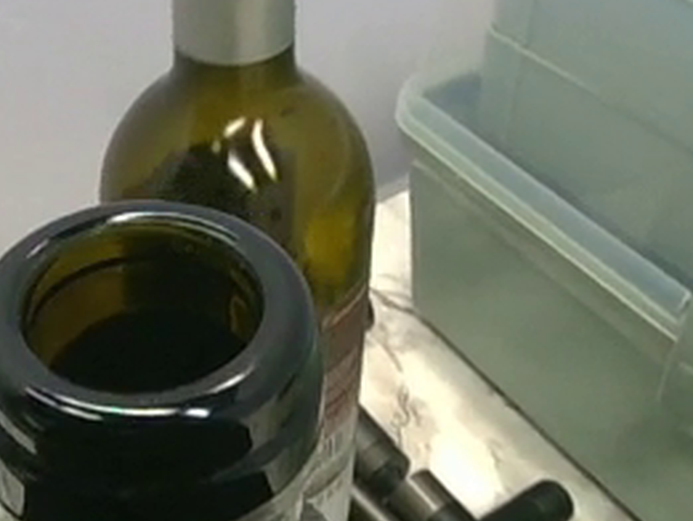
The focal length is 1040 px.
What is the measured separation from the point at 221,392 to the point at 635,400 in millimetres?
334

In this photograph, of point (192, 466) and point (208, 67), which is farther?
point (208, 67)

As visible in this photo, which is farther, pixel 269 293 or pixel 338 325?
pixel 338 325

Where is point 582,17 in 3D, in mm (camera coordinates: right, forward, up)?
(79, 377, 81)

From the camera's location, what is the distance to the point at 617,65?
367mm

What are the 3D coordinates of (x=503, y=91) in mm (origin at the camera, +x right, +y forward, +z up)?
(58, 418, 63)

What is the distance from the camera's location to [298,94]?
10.19 inches

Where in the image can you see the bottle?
[142, 386]

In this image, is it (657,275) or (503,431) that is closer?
(657,275)

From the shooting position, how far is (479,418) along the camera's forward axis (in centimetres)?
46.5

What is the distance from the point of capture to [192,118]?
0.25 m

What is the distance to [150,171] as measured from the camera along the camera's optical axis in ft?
0.85

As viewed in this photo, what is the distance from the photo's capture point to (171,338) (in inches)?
3.78

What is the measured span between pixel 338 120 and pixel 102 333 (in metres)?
0.18

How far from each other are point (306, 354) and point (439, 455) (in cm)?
37.1

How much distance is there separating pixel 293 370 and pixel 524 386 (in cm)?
38.0

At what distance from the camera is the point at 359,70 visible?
23.28 inches

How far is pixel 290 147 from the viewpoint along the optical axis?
0.844 ft
